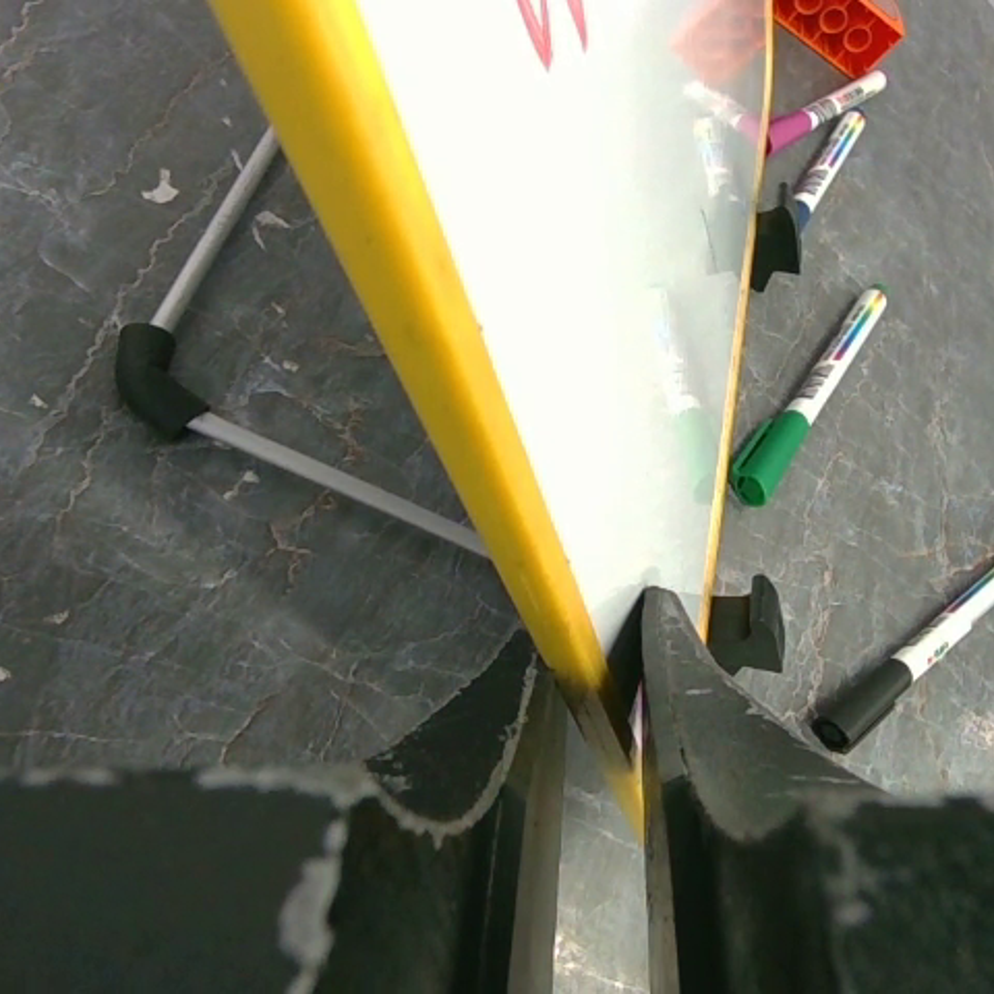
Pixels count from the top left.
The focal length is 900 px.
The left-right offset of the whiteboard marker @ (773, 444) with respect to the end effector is 53 millimetres right.
